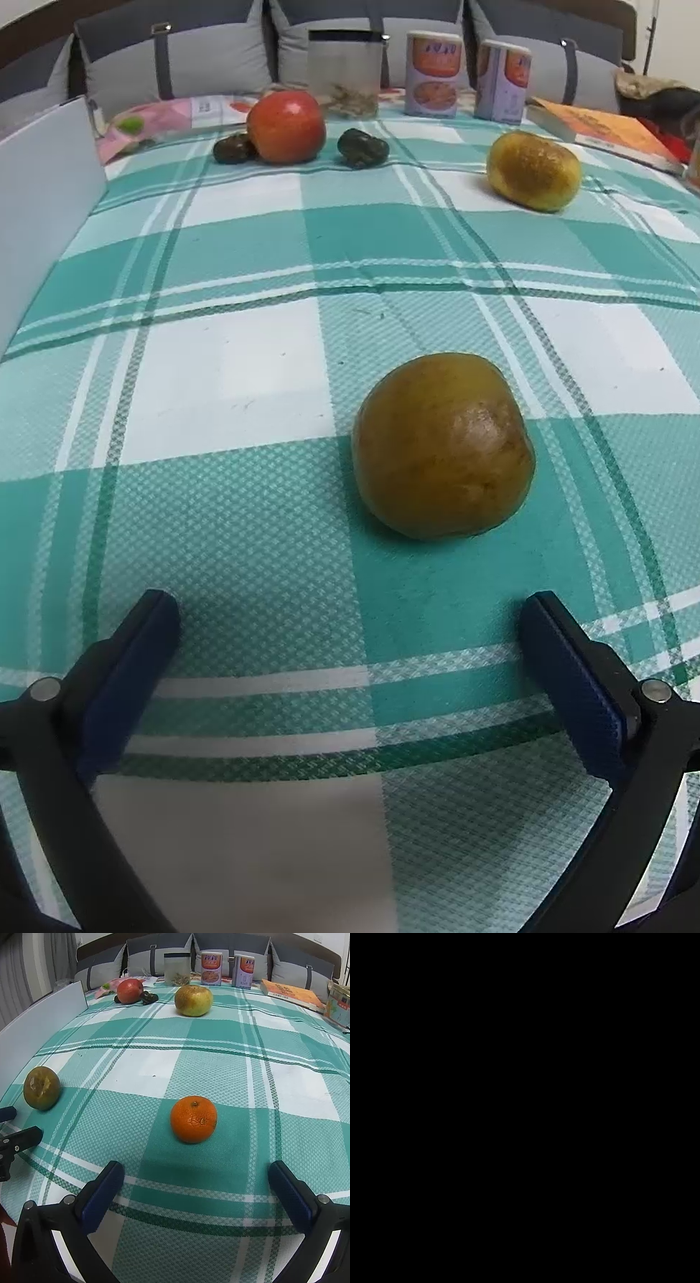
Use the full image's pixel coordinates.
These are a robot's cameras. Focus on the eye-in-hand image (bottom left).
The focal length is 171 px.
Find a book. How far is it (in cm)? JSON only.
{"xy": [292, 993], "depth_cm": 37.4}
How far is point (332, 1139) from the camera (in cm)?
11.8
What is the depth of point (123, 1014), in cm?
27.8
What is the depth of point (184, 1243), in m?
0.079
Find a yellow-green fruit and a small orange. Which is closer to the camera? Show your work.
Yellow-green fruit: pixel (193, 1000), depth ≈ 22.0 cm
Small orange: pixel (193, 1118), depth ≈ 10.6 cm
Depths: 10.6 < 22.0
Closer: small orange
